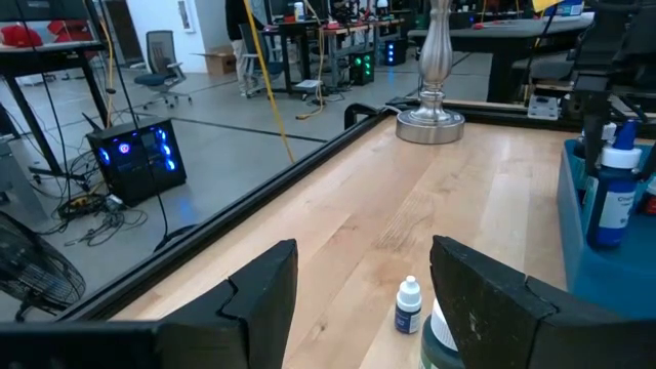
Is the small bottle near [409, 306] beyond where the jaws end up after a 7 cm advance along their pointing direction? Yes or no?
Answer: yes
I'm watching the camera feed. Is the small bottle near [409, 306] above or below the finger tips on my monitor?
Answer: below
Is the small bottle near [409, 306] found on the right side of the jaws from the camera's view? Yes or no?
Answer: yes
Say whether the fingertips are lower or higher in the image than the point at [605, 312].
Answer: higher
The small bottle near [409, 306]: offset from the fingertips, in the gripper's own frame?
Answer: 4.6 cm right, then 10.5 cm down, then 9.6 cm forward
